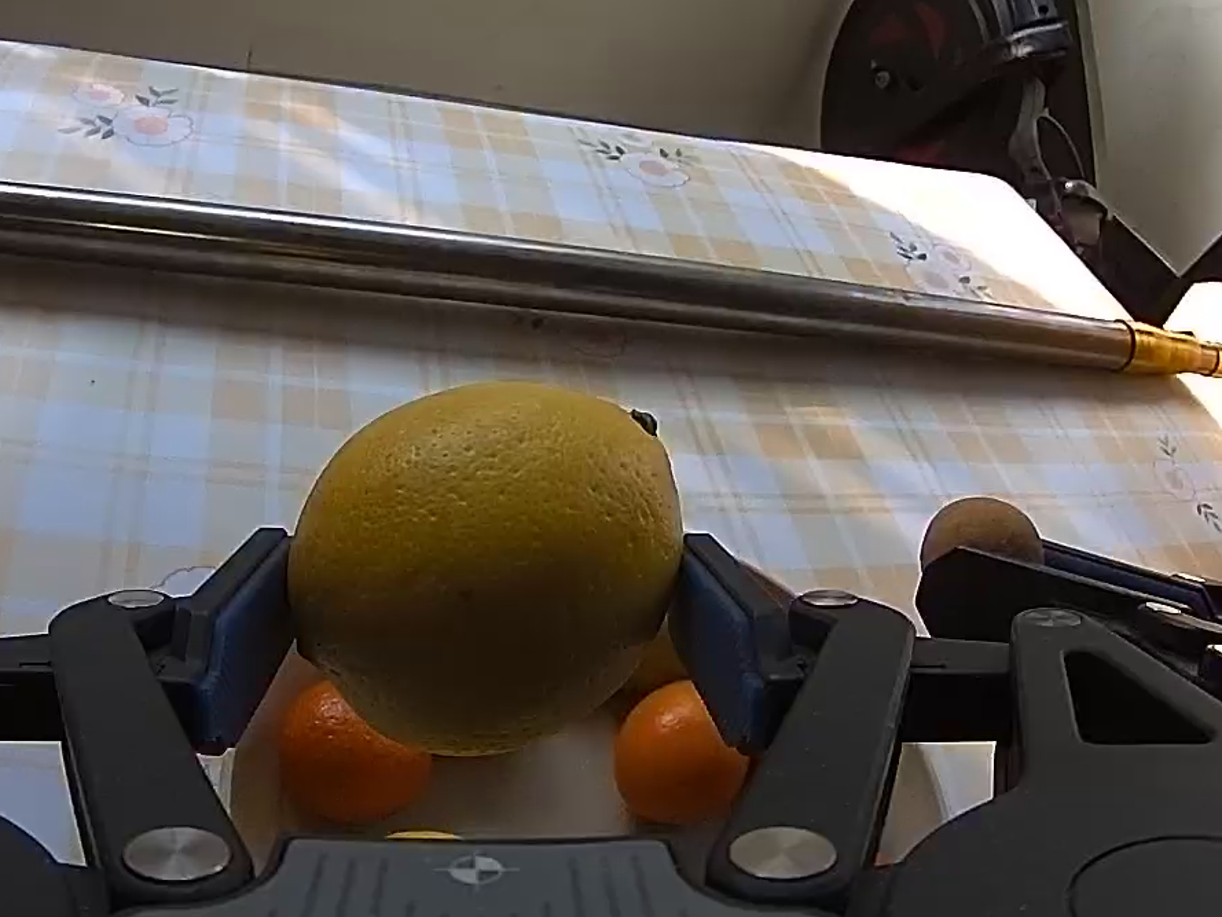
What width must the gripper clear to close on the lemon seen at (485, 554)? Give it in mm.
51
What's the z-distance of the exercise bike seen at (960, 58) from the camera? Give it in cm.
122.9
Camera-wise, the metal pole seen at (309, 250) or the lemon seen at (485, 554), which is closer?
lemon
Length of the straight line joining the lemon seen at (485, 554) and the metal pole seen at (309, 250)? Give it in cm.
28.0
